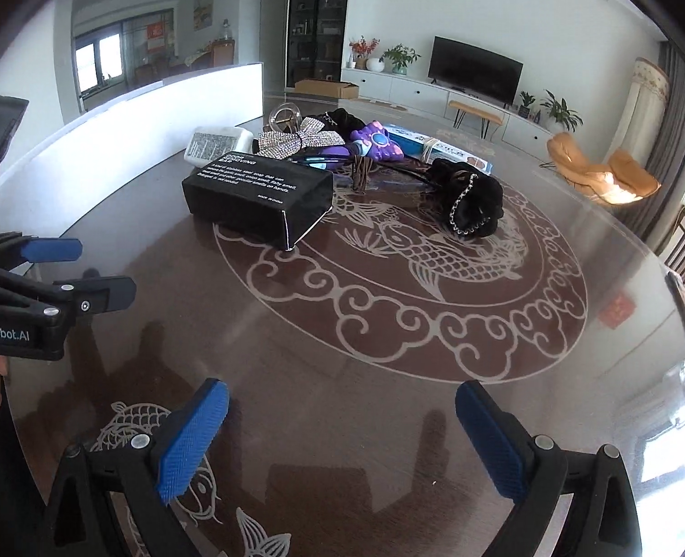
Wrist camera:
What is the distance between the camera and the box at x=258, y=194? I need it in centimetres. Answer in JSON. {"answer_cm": 16.6}
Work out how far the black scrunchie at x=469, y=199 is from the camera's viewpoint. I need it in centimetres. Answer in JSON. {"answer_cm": 19.6}
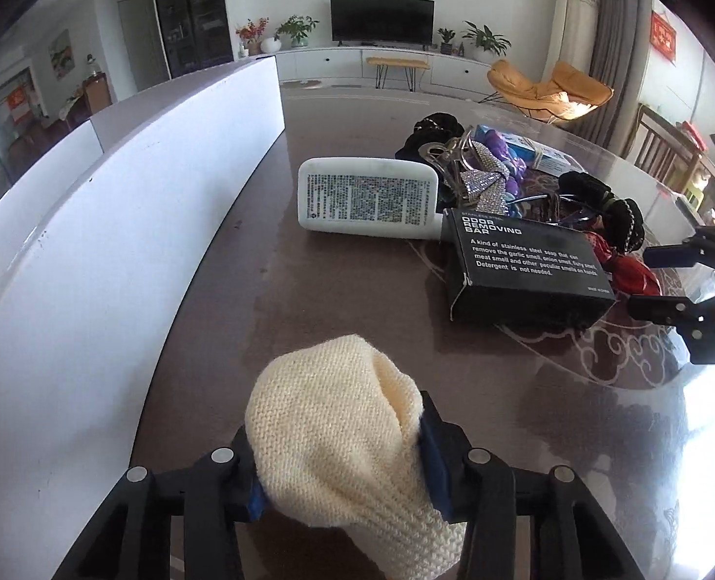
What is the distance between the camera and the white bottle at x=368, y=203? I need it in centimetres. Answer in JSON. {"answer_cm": 18.2}
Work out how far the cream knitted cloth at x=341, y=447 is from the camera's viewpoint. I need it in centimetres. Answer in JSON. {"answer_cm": 7.8}
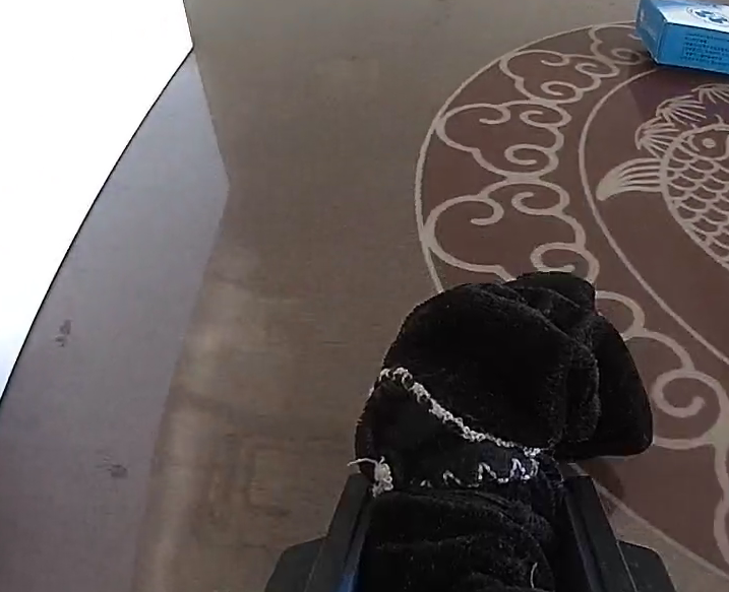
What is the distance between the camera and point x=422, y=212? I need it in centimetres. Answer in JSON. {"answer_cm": 18.8}
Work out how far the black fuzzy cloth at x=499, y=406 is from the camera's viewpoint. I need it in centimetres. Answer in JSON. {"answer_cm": 9.3}
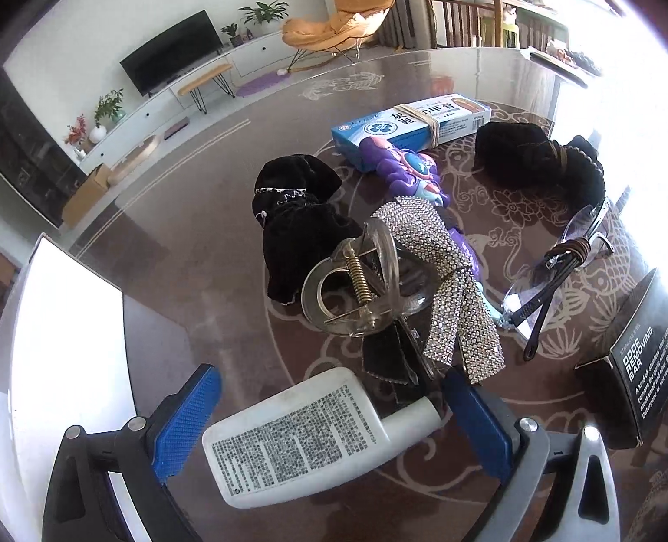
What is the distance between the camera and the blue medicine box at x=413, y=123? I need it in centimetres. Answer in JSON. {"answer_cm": 17.5}
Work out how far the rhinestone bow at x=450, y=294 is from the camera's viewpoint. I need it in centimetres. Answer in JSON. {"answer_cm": 9.7}
